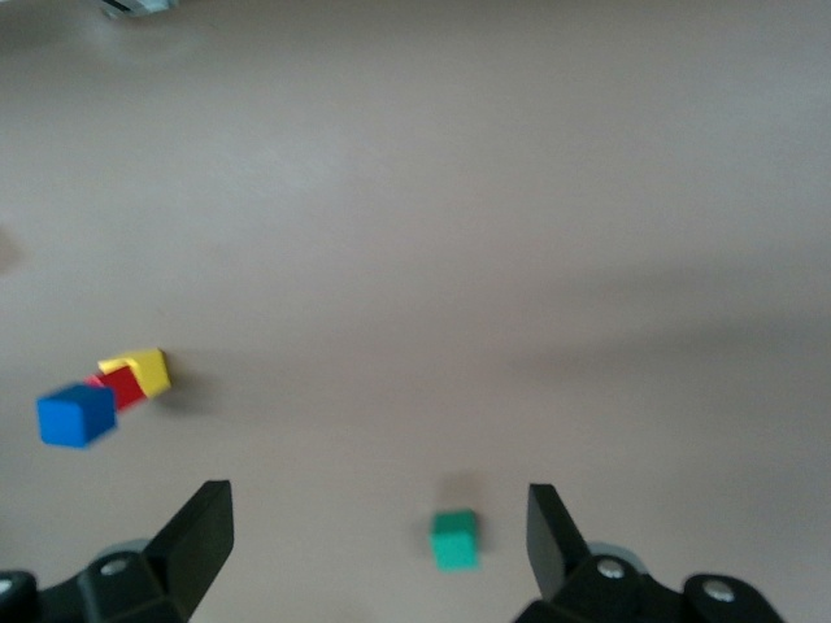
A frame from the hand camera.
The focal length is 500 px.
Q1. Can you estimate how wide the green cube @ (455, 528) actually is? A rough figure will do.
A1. 2 inches.

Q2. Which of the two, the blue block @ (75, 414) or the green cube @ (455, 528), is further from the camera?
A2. The green cube.

